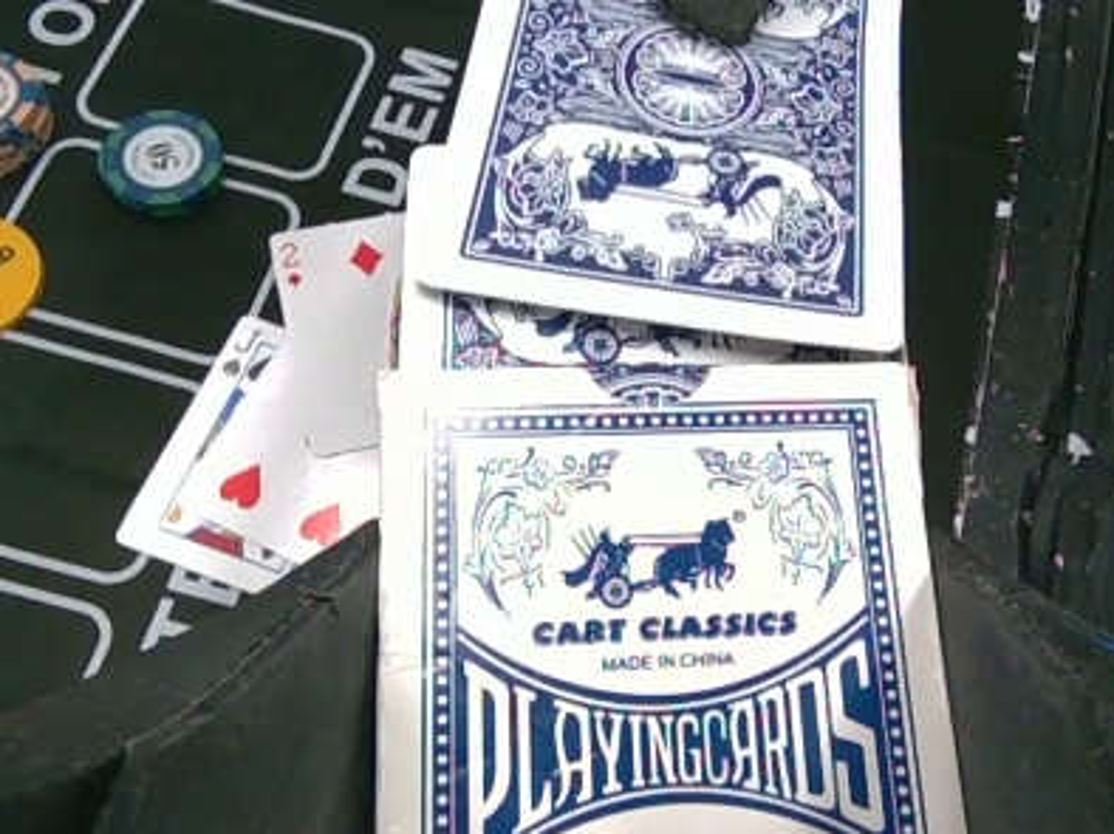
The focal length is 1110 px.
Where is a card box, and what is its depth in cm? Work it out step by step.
Location: (674, 776)
Opposite edges: (377, 723), (951, 723)
Apparent span = 951 - 377 = 574 px
Physical span ≈ 6.2 cm
Depth = focal length * physical span / apparent span = 1110 * 6.2 / 574 = 12.0 cm
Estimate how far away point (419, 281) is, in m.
0.135
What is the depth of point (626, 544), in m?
0.126
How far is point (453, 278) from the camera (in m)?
0.136
